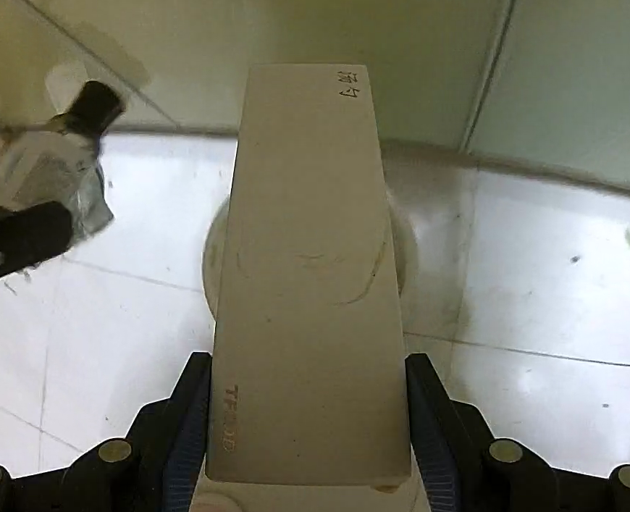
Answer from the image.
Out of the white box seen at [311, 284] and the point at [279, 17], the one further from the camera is the point at [279, 17].
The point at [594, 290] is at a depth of 465 mm.
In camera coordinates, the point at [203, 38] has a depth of 280 mm.
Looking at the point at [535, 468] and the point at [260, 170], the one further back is the point at [260, 170].
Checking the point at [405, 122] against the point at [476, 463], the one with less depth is the point at [476, 463].
